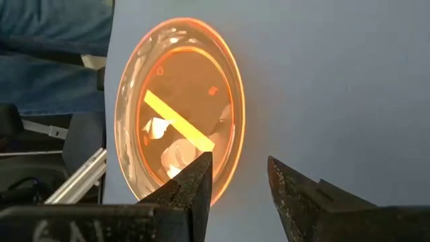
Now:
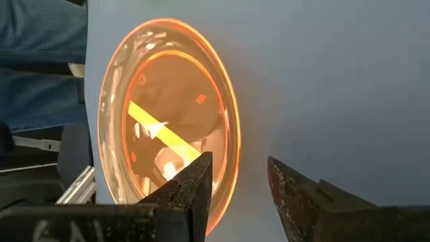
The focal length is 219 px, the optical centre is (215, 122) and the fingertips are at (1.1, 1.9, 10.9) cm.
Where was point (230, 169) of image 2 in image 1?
[231, 160]
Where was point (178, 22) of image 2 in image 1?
[199, 21]
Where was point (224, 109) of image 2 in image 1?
[233, 104]
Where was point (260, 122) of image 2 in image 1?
[263, 118]
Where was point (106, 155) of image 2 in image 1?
[121, 136]
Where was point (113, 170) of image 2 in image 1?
[126, 149]
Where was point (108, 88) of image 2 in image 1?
[129, 74]
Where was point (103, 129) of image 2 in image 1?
[121, 111]
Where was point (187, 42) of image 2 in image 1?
[205, 39]
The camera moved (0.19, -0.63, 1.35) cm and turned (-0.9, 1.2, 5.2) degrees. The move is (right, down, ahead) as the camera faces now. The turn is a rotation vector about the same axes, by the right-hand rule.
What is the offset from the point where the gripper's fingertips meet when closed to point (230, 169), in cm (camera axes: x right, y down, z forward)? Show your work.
In image 1: (231, 160)
Lens distortion: small
Corrected for the turn = (231, 160) rotated by (0.9, -1.2, -5.2) degrees = (230, 155)
Parallax in y = 155 - 169 = -14 px
Pixels from centre = 155 - 122 = 33 px
Depth = (focal length × move down - pixels from centre × move ahead) / parallax = (219 × (-0.63) - 33 × 1.35) / (-14) = (-137.97 - 44.55) / (-14) = -182.52 / (-14) = 13.0 cm
Right of the camera = (x - centre x) × depth / focal length = (230 - 215) × 13.0 / 219 = 0.9 cm
Down from the camera = (y - centre y) × depth / focal length = (169 - 122) × 13.0 / 219 = 2.8 cm
From the fingertips = (right, down, depth) - fingertips = (0.9, 2.8, 13.0) - (1.1, 1.9, 10.9) = (-0.2, 0.9, 2.1) cm
Is that point where the fingertips would close? no
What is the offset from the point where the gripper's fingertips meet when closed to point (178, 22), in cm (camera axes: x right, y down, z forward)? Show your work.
In image 1: (199, 21)
Lens distortion: small
Corrected for the turn = (199, 21) rotated by (0.9, -1.2, -5.2) degrees = (185, 19)
Parallax in x = 185 - 178 = 7 px, too small to triangulate
Depth ≈ 14.2 cm
Right of the camera = (x - centre x) × depth / focal length = (178 - 215) × 14.2 / 219 = -2.4 cm
Down from the camera = (y - centre y) × depth / focal length = (22 - 122) × 14.2 / 219 = -6.5 cm
From the fingertips = (right, down, depth) - fingertips = (-2.4, -6.5, 14.2) - (1.1, 1.9, 10.9) = (-3.5, -8.4, 3.3) cm
Is that point where the fingertips would close? no
